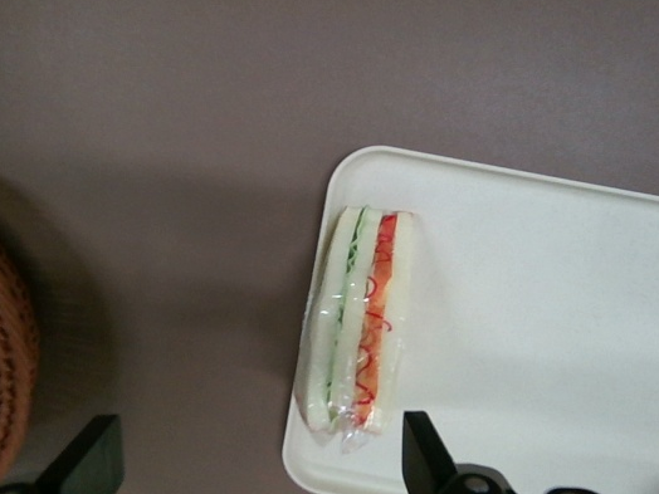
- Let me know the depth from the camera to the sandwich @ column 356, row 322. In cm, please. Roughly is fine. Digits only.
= 29
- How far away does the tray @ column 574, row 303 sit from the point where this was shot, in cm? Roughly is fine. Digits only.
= 34
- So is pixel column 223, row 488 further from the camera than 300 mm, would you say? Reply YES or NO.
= YES
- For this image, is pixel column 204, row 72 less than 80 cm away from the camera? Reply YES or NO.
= YES
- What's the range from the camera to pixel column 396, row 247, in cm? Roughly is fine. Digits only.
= 32
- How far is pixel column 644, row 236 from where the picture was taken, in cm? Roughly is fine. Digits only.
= 33
